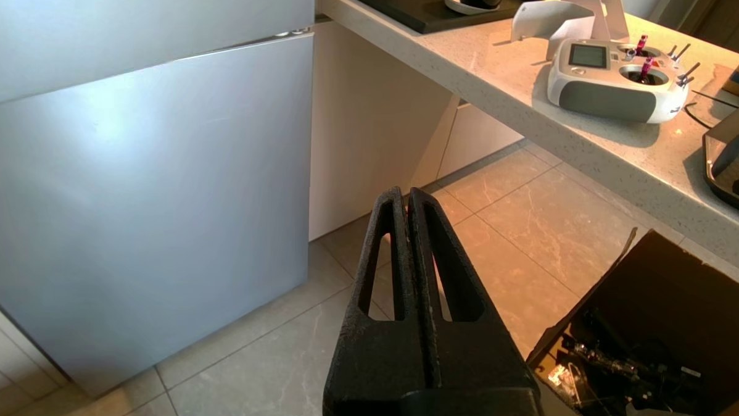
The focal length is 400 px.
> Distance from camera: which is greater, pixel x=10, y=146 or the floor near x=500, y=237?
The floor near x=500, y=237 is further.
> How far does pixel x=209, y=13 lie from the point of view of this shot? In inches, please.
Estimated at 23.1 inches.
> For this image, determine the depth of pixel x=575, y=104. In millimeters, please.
The camera is 505 millimeters from pixel x=575, y=104.
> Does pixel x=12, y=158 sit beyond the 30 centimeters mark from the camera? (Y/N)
Y
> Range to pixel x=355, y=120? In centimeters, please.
Roughly 103.7 centimeters.
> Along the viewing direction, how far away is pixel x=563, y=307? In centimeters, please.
Estimated at 128.6 centimeters.
